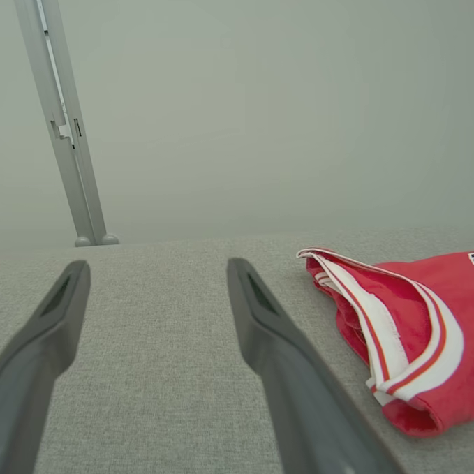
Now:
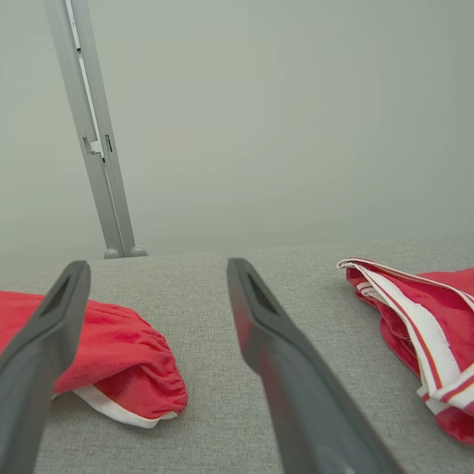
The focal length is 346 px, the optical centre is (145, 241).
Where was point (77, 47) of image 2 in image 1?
[44, 29]
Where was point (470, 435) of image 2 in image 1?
[414, 428]
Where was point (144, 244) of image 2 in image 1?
[115, 232]
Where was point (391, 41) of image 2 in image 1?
[361, 30]
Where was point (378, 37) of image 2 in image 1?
[348, 26]
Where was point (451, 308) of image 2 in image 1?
[404, 299]
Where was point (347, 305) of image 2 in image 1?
[305, 295]
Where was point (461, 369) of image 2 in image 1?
[409, 361]
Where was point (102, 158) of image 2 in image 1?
[72, 145]
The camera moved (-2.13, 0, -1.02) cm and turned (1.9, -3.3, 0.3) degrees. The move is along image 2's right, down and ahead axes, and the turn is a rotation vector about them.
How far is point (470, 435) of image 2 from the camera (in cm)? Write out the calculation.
Same point in image 1: (414, 428)
Lens distortion: too large to triangulate
Depth by eye ≈ 18.6 cm
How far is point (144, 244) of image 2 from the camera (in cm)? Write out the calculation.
Same point in image 1: (115, 232)
Lens distortion: small
With the camera's turn undone = (115, 232) rotated by (-1.9, 3.3, -0.3) degrees = (135, 244)
Disparity in x = 135 − 144 = -9 px, too small to triangulate
Depth by eye ≈ 82.3 cm
